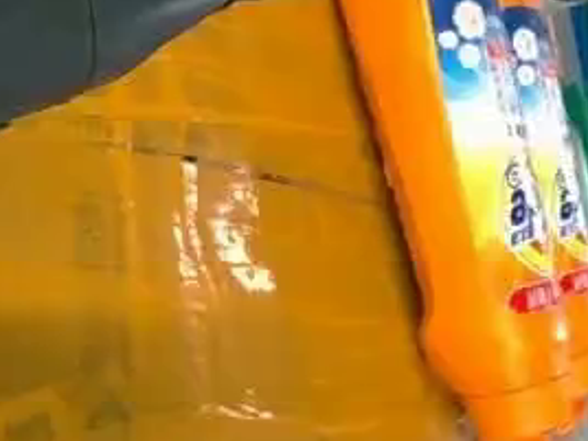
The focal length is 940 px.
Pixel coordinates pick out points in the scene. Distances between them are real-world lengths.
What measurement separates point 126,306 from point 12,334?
0.048 meters

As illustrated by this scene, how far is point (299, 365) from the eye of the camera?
1.335 feet

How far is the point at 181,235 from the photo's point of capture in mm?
369

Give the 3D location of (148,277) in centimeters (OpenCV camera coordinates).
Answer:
(-5.2, 2.1, 35.2)

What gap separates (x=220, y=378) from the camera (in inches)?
14.53

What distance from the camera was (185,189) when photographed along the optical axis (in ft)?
1.230

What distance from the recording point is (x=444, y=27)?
0.453 m

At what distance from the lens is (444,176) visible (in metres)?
0.449

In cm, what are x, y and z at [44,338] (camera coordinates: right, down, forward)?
(-8.0, 3.8, 31.3)

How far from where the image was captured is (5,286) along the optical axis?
30.6 cm

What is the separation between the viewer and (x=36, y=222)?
0.320 metres

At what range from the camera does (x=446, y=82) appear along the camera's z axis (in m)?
0.447

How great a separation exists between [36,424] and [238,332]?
0.099m

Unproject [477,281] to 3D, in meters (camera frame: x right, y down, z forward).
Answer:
(0.088, 0.029, 0.448)
